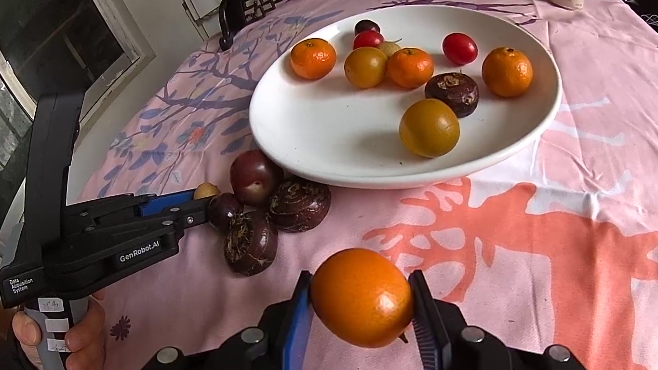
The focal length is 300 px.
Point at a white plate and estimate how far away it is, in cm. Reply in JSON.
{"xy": [329, 131], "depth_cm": 22.5}
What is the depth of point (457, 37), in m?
0.22
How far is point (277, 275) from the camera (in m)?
0.17
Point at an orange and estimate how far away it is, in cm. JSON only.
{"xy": [358, 293], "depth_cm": 9.8}
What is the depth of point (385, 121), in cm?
21.7
